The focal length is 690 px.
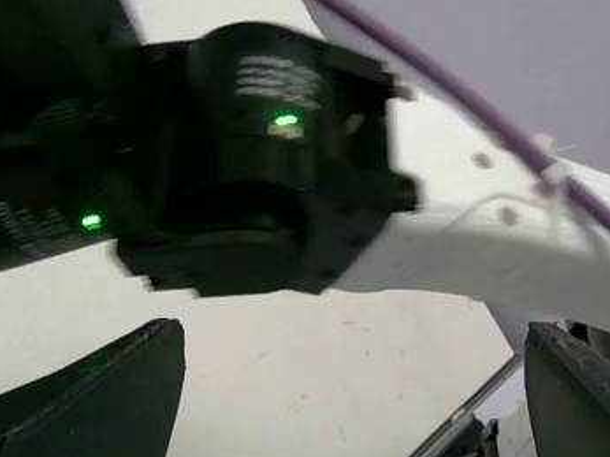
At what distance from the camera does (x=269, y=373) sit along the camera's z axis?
609 mm

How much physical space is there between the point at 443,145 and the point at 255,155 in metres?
0.072

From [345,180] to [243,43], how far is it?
2.20 inches

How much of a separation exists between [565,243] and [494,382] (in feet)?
1.948

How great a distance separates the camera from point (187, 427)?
53.9 centimetres

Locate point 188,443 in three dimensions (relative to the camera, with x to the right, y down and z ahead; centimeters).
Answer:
(-8.8, 16.5, 53.4)

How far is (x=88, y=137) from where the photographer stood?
0.195 m

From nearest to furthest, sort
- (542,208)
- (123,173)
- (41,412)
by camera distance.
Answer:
(41,412)
(123,173)
(542,208)

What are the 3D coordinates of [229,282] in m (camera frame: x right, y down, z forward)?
(-0.023, 0.017, 0.219)

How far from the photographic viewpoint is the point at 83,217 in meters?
0.225

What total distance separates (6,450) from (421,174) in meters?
0.165

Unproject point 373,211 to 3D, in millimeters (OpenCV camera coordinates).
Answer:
(21, -5, 208)

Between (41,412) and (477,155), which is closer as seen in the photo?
(41,412)

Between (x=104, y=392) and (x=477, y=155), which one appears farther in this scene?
(x=477, y=155)

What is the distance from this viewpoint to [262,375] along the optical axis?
603 mm

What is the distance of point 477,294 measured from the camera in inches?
10.44

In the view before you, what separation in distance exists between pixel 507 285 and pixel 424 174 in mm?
66

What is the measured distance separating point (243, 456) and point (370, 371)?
0.570 ft

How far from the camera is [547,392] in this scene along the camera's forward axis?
0.398 feet

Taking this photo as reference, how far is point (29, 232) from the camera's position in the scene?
8.89 inches

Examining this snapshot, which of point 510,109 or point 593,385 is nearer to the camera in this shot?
point 593,385

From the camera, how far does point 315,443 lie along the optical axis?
0.603 meters

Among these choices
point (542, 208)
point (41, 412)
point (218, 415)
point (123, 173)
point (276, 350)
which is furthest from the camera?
point (276, 350)
